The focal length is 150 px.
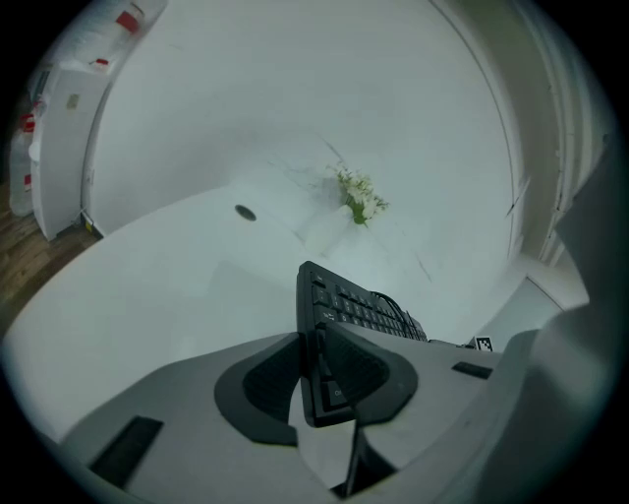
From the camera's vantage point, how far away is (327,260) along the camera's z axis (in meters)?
0.603

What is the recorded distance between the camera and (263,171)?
436mm

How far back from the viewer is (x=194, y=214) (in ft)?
0.765

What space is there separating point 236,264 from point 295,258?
19.5 cm

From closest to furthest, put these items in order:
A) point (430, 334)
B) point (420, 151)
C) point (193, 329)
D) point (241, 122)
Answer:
point (193, 329) → point (241, 122) → point (420, 151) → point (430, 334)

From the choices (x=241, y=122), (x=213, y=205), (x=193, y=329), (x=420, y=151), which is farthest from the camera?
(x=420, y=151)

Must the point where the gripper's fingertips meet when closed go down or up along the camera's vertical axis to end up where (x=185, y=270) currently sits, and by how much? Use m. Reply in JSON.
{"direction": "up", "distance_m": 0.029}

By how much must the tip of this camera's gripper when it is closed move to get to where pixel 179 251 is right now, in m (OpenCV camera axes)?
(-0.205, -0.054, 0.060)

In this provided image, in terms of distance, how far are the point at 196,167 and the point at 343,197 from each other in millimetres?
529

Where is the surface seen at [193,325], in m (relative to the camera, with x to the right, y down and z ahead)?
(-0.140, 0.084, 0.130)

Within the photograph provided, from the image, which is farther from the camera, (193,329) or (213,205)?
(213,205)

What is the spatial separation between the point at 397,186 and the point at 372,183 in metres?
0.113

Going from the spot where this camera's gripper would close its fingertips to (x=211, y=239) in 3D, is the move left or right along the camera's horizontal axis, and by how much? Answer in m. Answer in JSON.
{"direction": "left", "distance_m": 0.194}

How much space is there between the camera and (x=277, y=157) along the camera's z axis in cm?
42.2

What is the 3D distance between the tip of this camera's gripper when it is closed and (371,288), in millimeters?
745

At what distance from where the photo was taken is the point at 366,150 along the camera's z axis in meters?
0.441

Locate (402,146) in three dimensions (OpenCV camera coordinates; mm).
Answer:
(326, -398, 440)

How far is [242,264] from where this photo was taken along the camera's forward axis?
0.255m

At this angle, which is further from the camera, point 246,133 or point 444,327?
point 444,327

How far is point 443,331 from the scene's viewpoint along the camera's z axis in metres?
1.504

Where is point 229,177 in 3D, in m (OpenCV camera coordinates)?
(-0.287, -0.249, 0.424)

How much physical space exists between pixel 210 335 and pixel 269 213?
43.6 centimetres

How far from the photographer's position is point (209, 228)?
0.803 feet

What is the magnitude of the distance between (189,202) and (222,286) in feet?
0.651

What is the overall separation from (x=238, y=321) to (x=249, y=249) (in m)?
0.158

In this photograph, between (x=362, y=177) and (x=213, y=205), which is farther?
(x=362, y=177)

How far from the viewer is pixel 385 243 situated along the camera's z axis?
0.640 meters
